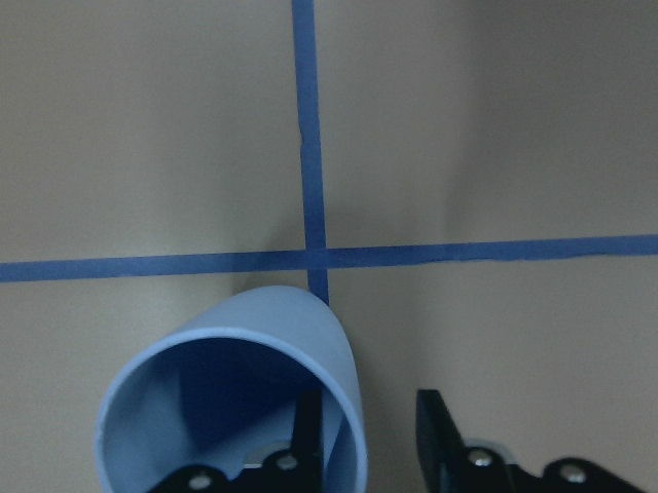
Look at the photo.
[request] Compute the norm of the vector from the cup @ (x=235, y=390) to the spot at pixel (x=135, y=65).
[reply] The vector from the cup @ (x=235, y=390) to the spot at pixel (x=135, y=65) has a length of 15.7 centimetres.
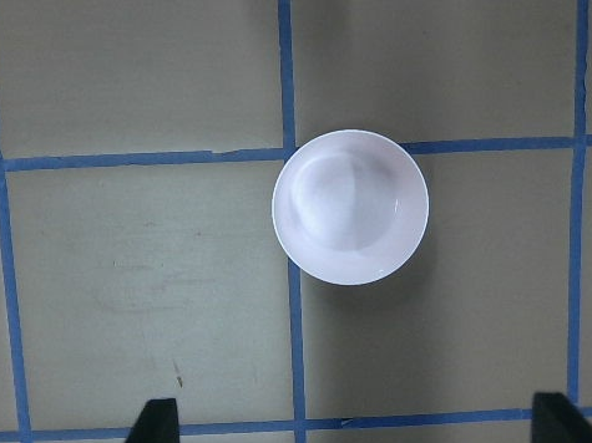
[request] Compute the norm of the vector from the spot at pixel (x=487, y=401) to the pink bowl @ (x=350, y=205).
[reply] The vector from the spot at pixel (x=487, y=401) to the pink bowl @ (x=350, y=205) has a length of 21.1 centimetres.
